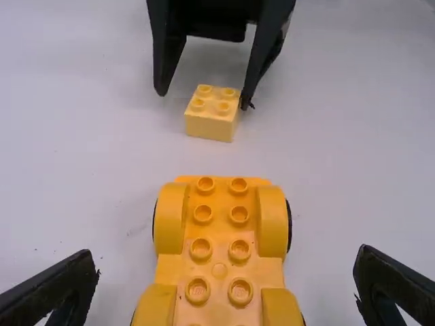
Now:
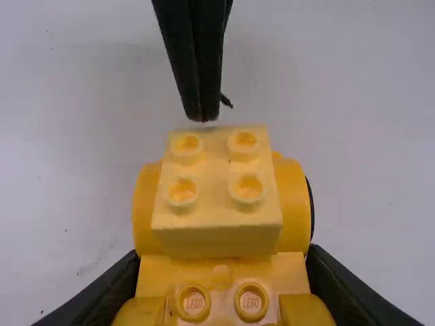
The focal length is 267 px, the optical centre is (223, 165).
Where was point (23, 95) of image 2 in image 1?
[85, 105]
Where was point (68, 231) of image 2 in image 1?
[121, 208]
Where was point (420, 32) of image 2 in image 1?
[402, 89]
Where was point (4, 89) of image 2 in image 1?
[71, 99]
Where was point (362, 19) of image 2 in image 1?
[358, 74]
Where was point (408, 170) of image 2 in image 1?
[383, 190]
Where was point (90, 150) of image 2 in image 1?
[139, 151]
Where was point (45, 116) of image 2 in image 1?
[103, 122]
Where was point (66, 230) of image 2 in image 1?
[119, 207]
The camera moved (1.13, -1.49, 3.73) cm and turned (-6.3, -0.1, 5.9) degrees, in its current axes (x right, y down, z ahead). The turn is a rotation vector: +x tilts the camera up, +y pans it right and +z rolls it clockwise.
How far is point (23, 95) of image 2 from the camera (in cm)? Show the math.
Same point in image 1: (85, 105)
Lens distortion: small
Corrected for the turn = (85, 105) rotated by (6.3, 0.1, -5.9) degrees = (75, 89)
Shift in x = 75 - 23 = 52 px
Pixels from centre = 75 - 223 = -148 px
Depth = (focal length · move right - pixels from centre · move ahead) / shift = (267 · 1.13 - (-148) · 3.73) / 52 = (301.71 - (-552.04)) / 52 = 853.75 / 52 = 16.4 cm
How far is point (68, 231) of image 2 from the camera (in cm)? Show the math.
Same point in image 1: (121, 208)
Lens distortion: small
Corrected for the turn = (121, 208) rotated by (6.3, 0.1, -5.9) degrees = (126, 188)
Shift in x = 126 - 68 = 58 px
Pixels from centre = 126 - 223 = -97 px
Depth = (focal length · move right - pixels from centre · move ahead) / shift = (267 · 1.13 - (-97) · 3.73) / 58 = (301.71 - (-361.81)) / 58 = 663.52 / 58 = 11.4 cm
